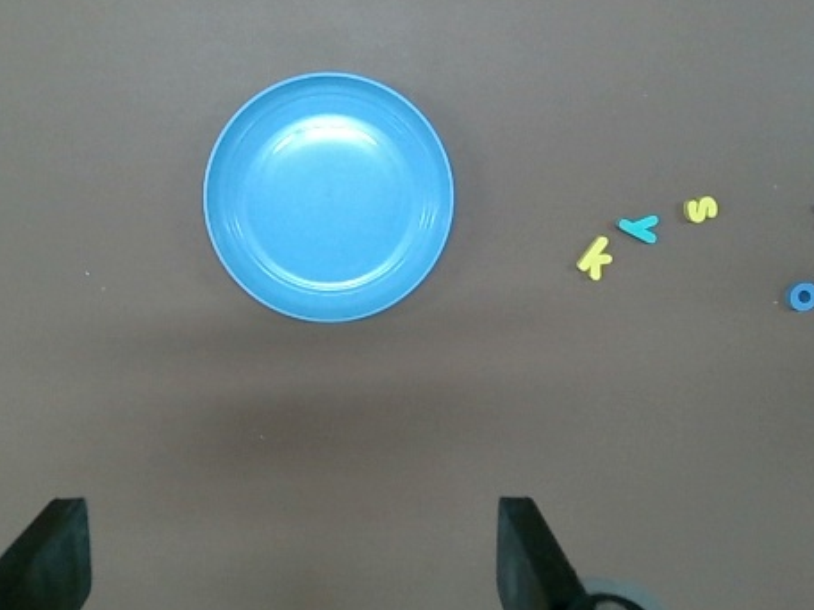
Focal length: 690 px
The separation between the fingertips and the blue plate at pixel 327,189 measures 417 millimeters.
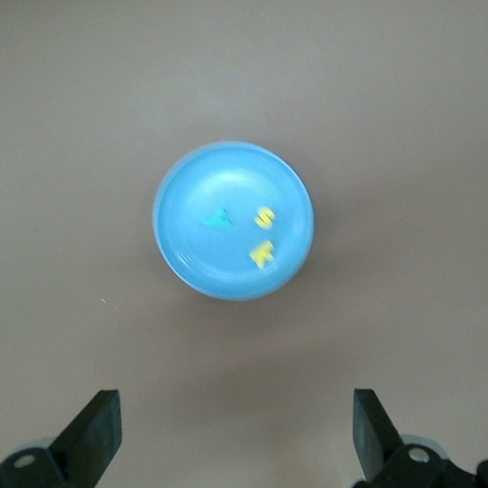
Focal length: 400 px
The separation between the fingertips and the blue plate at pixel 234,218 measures 362 millimeters.
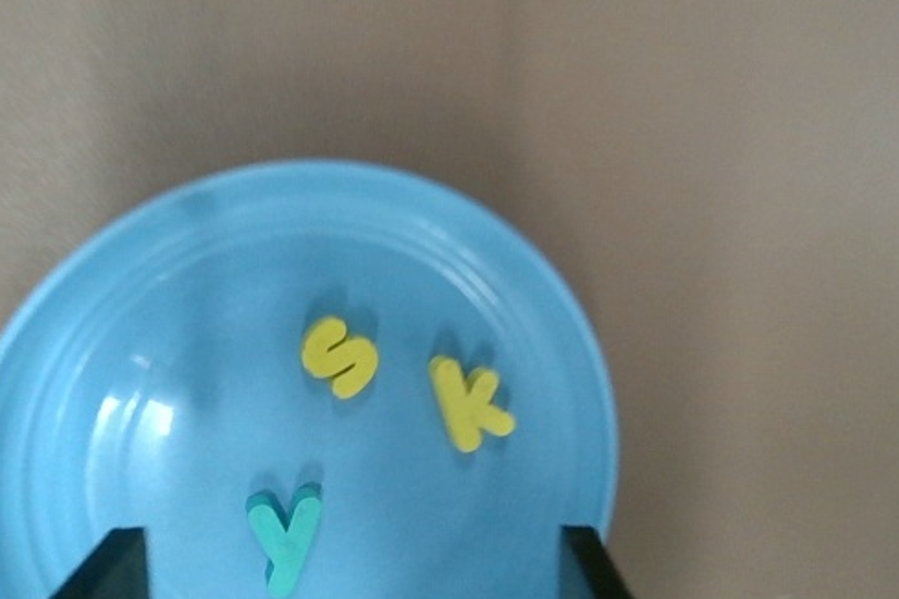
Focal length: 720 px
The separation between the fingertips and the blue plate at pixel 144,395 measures 88 millimeters.
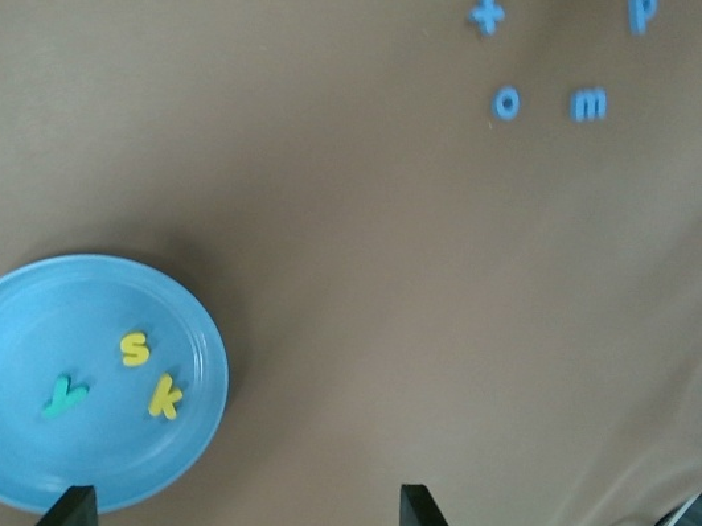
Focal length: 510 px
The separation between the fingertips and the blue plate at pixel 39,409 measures 268 millimeters.
